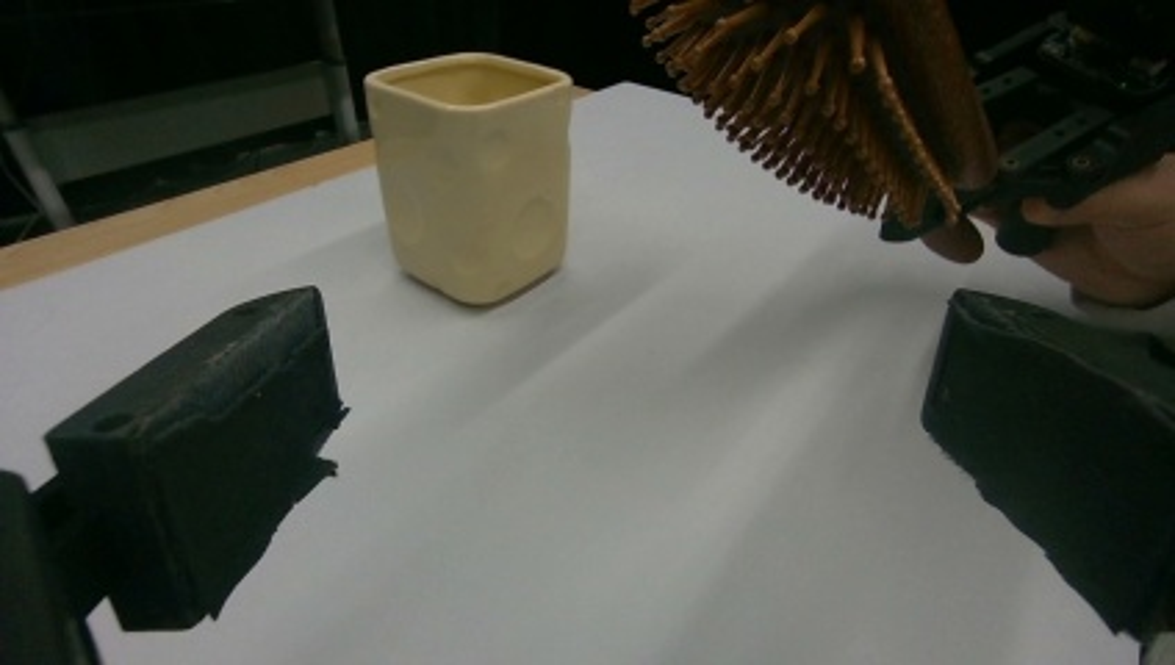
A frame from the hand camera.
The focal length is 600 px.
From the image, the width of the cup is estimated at 3.8 inches.
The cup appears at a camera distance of 10.7 inches.
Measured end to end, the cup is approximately 5.5 inches.
